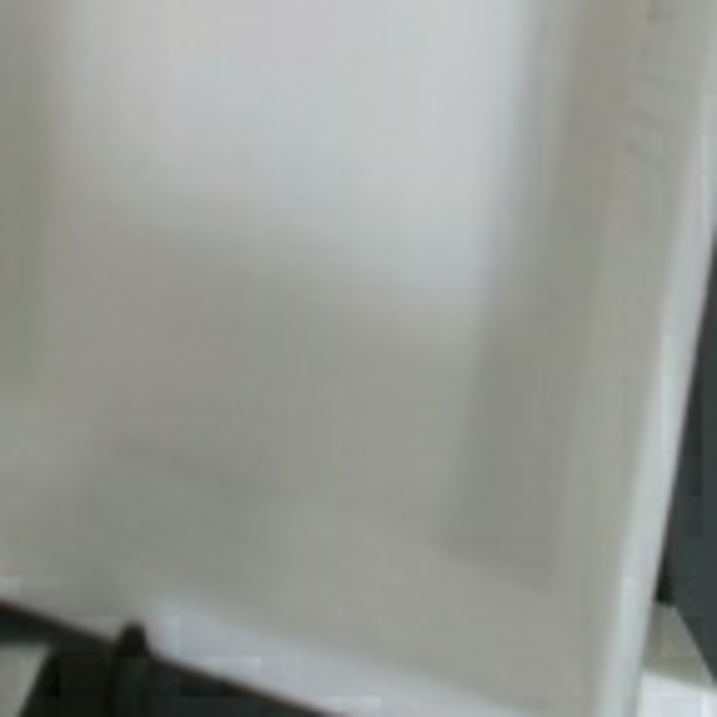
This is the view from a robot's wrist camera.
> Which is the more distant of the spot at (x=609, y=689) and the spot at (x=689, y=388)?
The spot at (x=689, y=388).
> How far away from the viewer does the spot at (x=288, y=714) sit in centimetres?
22 cm.
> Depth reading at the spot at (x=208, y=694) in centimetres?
22 cm.
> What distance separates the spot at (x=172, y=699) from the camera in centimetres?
22 cm.
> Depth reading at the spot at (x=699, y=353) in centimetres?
21 cm.
